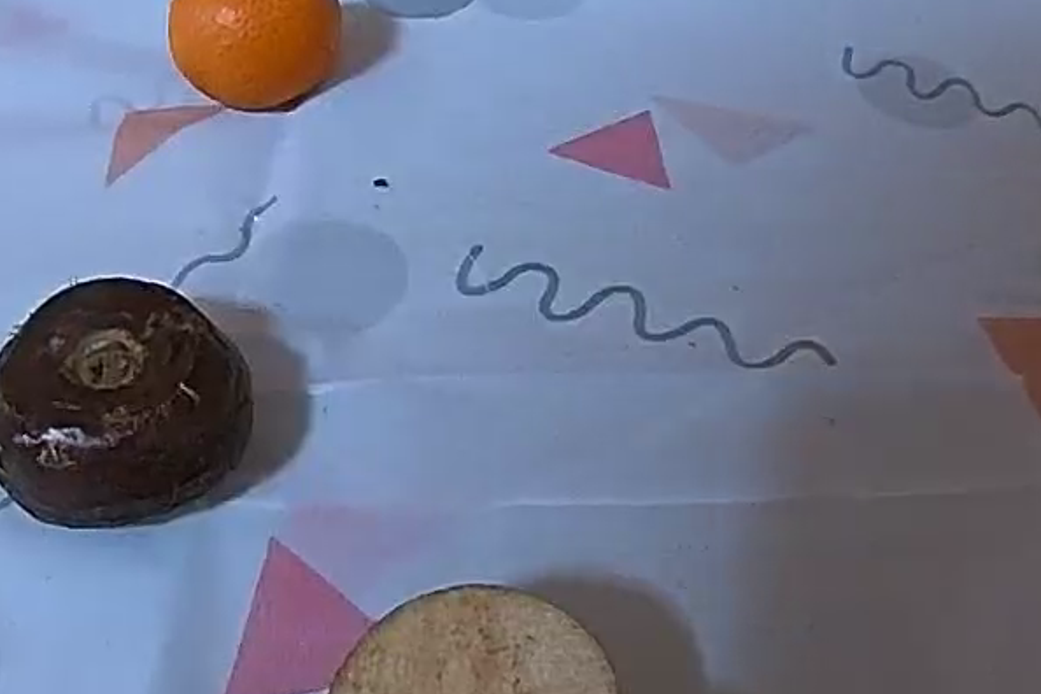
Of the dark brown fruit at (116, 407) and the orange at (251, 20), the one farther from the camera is the orange.
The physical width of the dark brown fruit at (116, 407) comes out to 0.040 meters.
